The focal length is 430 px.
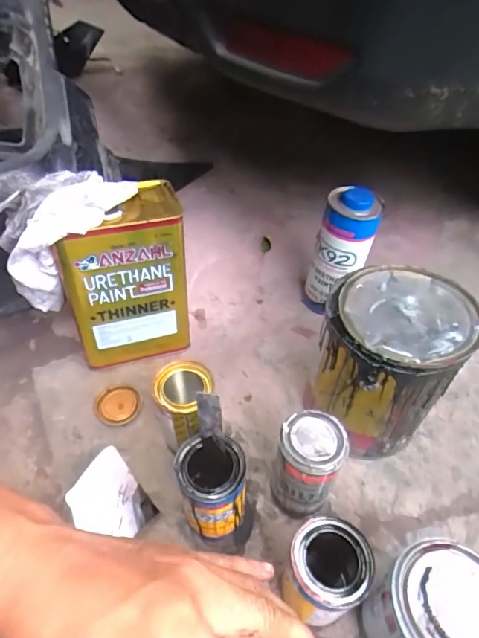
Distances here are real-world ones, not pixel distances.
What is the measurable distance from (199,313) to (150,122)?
74.8 cm

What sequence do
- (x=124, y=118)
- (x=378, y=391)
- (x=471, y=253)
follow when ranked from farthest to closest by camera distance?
(x=124, y=118) → (x=471, y=253) → (x=378, y=391)

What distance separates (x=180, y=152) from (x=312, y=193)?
15.73 inches

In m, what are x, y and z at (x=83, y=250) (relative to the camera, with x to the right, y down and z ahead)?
(-0.189, -0.082, 0.524)

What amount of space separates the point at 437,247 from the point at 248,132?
0.688 metres

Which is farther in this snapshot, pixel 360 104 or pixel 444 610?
pixel 360 104

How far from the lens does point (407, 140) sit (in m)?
0.937

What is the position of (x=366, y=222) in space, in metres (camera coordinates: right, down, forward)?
(0.180, -0.137, 0.615)

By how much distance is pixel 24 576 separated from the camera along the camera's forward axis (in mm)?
207

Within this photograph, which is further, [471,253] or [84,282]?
[471,253]

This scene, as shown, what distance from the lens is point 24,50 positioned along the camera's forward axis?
0.731 meters

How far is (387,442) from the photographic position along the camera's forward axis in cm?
54.7

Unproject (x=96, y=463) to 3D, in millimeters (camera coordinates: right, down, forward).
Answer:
(-181, 183, 547)

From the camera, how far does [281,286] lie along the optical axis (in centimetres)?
81.4

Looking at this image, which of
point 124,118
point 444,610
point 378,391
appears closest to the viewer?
point 444,610

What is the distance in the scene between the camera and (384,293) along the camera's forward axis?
508 mm

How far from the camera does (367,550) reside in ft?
1.283

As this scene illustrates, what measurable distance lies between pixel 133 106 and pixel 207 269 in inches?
27.86

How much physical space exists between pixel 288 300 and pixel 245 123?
0.696 meters

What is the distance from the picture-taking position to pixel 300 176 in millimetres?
1100

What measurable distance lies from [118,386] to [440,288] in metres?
0.463

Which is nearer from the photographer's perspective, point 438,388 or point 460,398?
point 438,388

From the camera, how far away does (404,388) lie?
0.454 m
